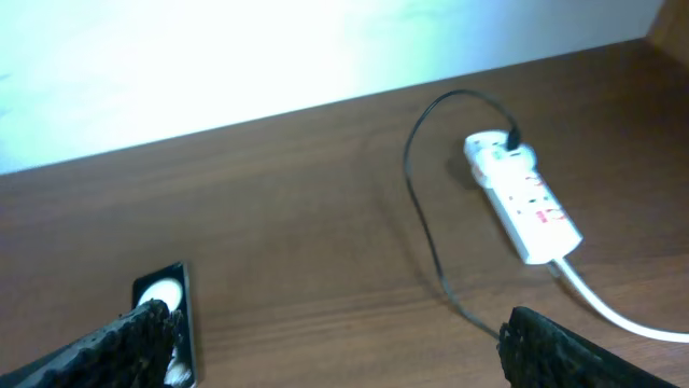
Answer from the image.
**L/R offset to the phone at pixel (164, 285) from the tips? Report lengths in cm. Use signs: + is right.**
-23.1

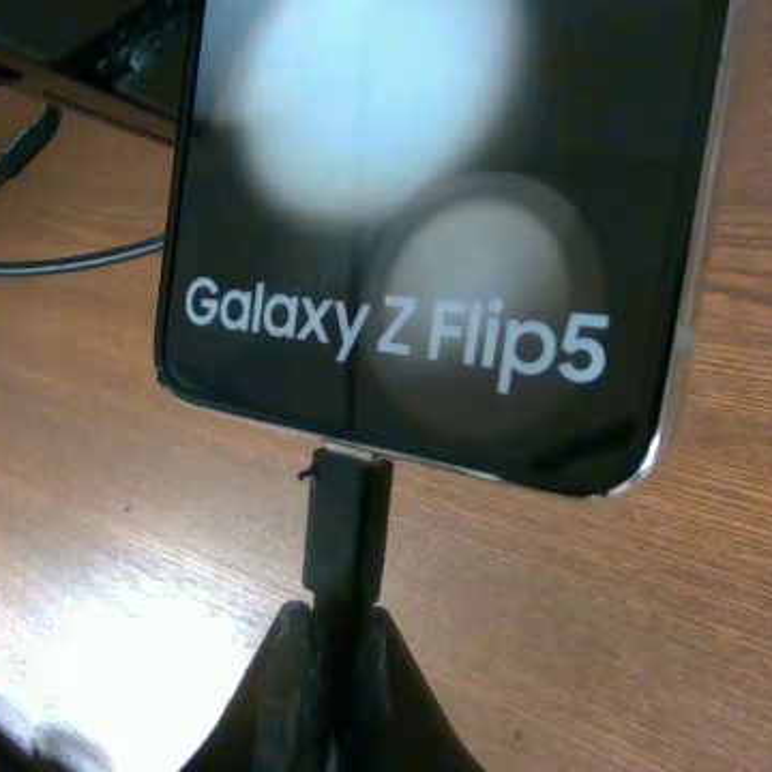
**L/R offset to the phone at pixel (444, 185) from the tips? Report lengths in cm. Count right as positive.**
1.2

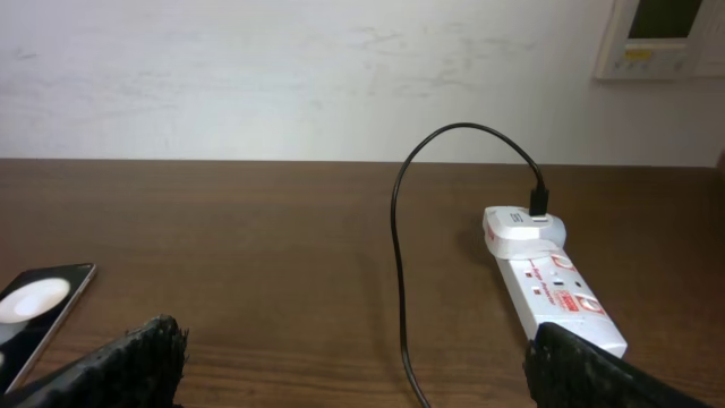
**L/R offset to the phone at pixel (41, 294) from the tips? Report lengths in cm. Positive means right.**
-30.3

